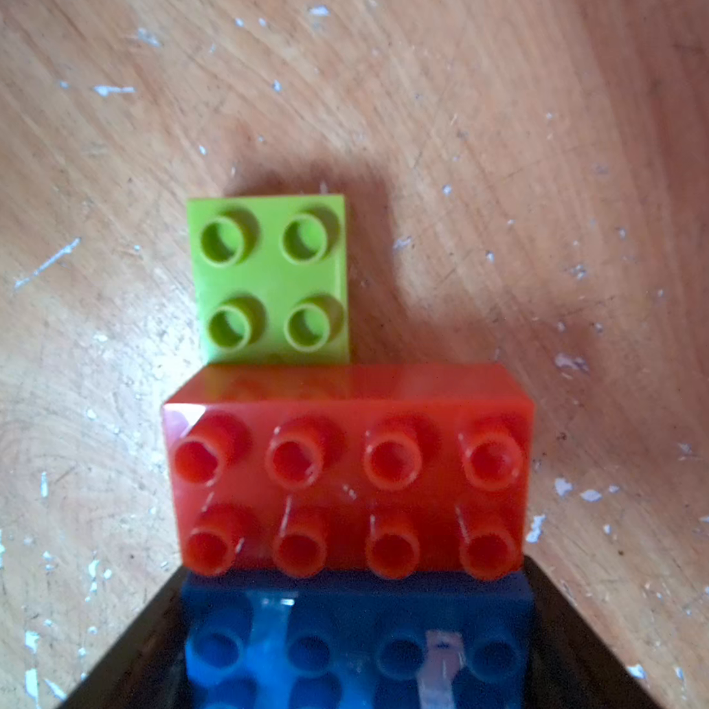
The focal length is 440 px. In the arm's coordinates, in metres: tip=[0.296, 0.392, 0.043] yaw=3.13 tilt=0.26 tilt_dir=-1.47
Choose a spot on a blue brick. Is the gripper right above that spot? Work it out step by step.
Blue brick: at (282, 681)
Where the gripper would land: (361, 582)
Error right in the picture ≈ -0.012 m
Error up in the picture ≈ 0.002 m
Picture right, in the arm's axes = (cos(yaw), sin(yaw)) = (cos(3.13), sin(3.13)) = (-1.000, 0.012)
Picture up, in the arm's axes = (-sin(yaw), cos(yaw)) = (-0.012, -1.000)
Move = error right × picture right + error up × picture up = -0.012 × (-1.000, 0.012) + 0.002 × (-0.012, -1.000) = (0.012, -0.002) m
Target = tip + move = (0.296, 0.392) + (0.012, -0.002) = (0.308, 0.390) m
Length of the move = √(0.012² + (-0.002)²) = 0.012 m
Lined up (within 0.02 m)? 0.012 < 0.02, so yes
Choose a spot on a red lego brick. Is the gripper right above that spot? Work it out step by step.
Red lego brick: at (334, 465)
Where the gripper would land: (361, 582)
Error right in the picture ≈ -0.004 m
Error up in the picture ≈ 0.033 m
Picture right, in the arm's axes = (cos(yaw), sin(yaw)) = (cos(3.13), sin(3.13)) = (-1.000, 0.012)
Picture up, in the arm's axes = (-sin(yaw), cos(yaw)) = (-0.012, -1.000)
Move = error right × picture right + error up × picture up = -0.004 × (-1.000, 0.012) + 0.033 × (-0.012, -1.000) = (0.004, -0.033) m
Target = tip + move = (0.296, 0.392) + (0.004, -0.033) = (0.300, 0.359) m
Length of the move = √(0.004² + (-0.033)²) = 0.033 m
Lined up (within 0.02 m)? 0.033 ≥ 0.02, so no
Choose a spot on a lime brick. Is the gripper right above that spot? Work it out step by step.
Lime brick: at (265, 244)
Where the gripper would land: (361, 582)
Error right in the picture ≈ -0.019 m
Error up in the picture ≈ 0.067 m
Picture right, in the arm's axes = (cos(yaw), sin(yaw)) = (cos(3.13), sin(3.13)) = (-1.000, 0.012)
Picture up, in the arm's axes = (-sin(yaw), cos(yaw)) = (-0.012, -1.000)
Move = error right × picture right + error up × picture up = -0.019 × (-1.000, 0.012) + 0.067 × (-0.012, -1.000) = (0.018, -0.067) m
Target = tip + move = (0.296, 0.392) + (0.018, -0.067) = (0.314, 0.325) m
Length of the move = √(0.018² + (-0.067)²) = 0.069 m
Lined up (within 0.02 m)? 0.069 ≥ 0.02, so no
